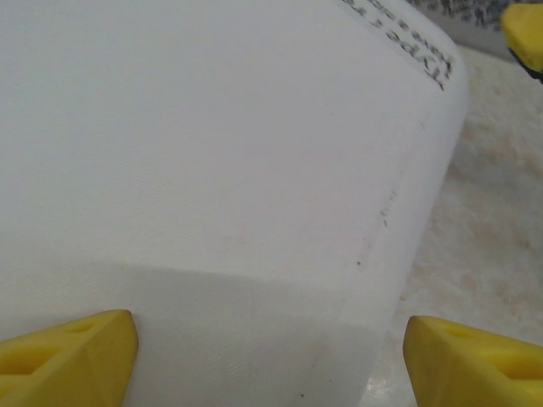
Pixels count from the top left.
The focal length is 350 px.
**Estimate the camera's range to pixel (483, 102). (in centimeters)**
53.1 cm, roughly.

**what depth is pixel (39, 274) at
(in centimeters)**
That's 9.3 cm.

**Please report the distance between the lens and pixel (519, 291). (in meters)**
Roughly 0.404 m.

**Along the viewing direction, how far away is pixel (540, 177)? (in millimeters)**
It's about 496 mm away.

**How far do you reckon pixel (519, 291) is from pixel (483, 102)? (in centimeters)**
Close to 29.1 cm.

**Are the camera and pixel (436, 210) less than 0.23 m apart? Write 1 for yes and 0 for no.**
0

